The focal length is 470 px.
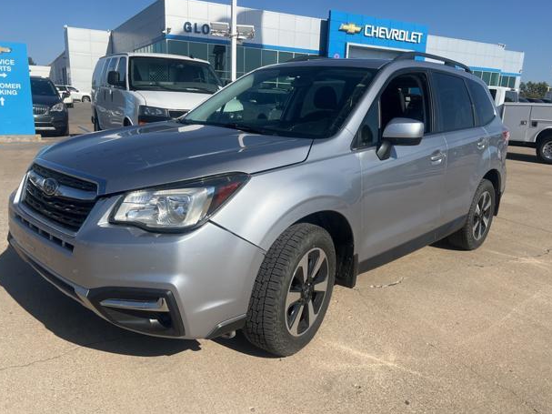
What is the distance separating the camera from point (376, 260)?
3.54 meters

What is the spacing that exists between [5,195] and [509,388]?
6360mm

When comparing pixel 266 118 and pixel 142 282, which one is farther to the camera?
pixel 266 118

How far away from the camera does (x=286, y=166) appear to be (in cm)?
271

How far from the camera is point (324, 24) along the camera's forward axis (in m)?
35.6

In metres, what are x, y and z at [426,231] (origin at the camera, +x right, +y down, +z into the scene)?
(1.28, 0.21, 4.03)

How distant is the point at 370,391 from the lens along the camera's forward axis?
106 inches

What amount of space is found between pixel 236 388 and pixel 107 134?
2047 millimetres

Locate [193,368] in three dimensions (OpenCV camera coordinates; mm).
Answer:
(-485, 943, 2794)

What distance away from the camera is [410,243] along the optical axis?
12.7ft

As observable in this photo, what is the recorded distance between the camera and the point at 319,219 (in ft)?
10.1

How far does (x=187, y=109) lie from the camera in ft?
25.1

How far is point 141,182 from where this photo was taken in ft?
7.92

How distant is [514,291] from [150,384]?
10.5ft

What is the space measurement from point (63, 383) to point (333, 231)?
1.85 meters

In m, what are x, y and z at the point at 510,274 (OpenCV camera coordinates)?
(2.27, 0.65, 4.58)

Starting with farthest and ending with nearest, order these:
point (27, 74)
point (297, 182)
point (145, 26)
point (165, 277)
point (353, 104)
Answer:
point (145, 26), point (27, 74), point (353, 104), point (297, 182), point (165, 277)

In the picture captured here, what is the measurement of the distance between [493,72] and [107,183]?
5232cm

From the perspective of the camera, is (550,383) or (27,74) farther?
(27,74)

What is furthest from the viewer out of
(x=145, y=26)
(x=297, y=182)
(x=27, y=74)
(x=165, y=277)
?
(x=145, y=26)

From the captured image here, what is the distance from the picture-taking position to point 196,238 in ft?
7.55

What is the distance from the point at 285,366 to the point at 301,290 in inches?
18.1

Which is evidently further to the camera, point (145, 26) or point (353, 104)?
point (145, 26)
